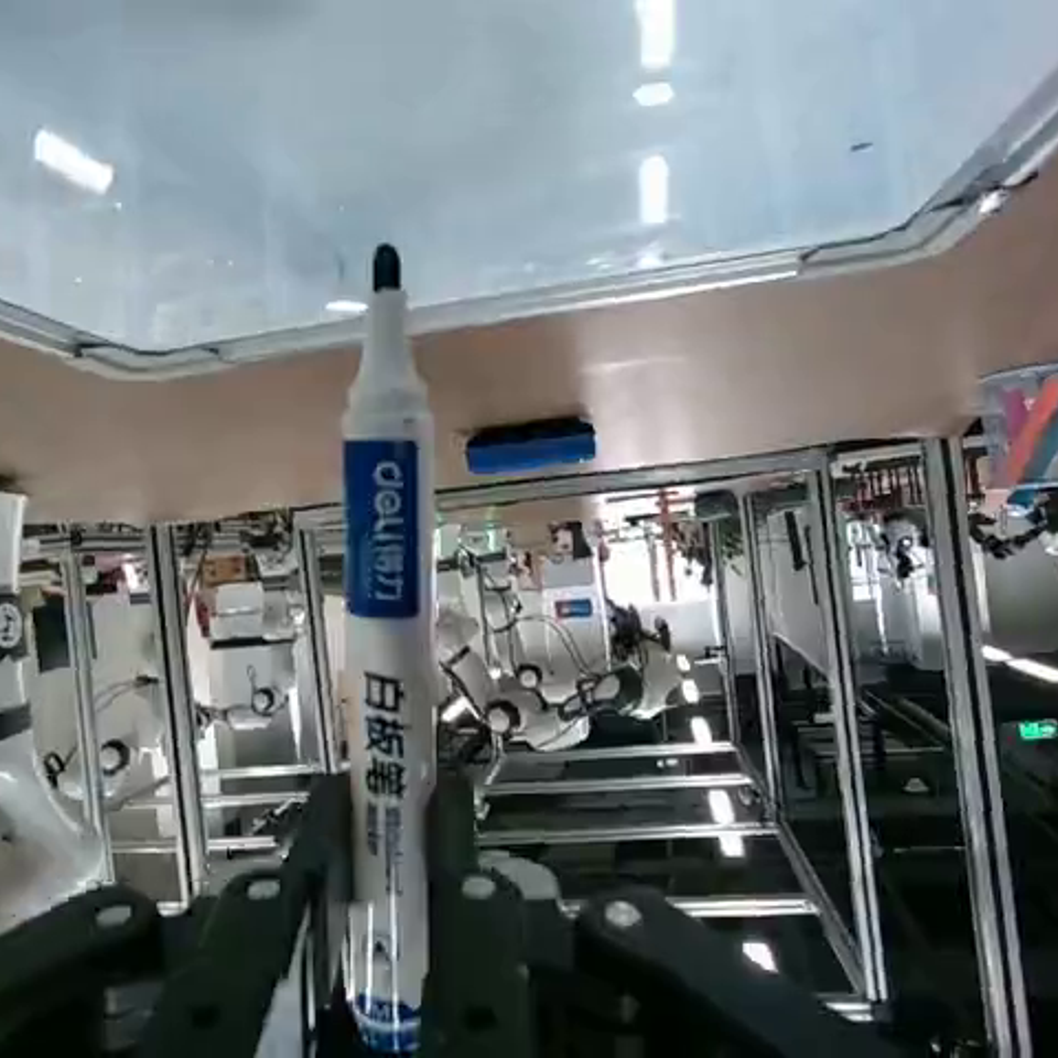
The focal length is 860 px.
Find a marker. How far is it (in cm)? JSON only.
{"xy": [391, 682], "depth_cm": 13.4}
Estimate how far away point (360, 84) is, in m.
0.157
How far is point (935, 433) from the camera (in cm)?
111.6
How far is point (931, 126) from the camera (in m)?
0.197
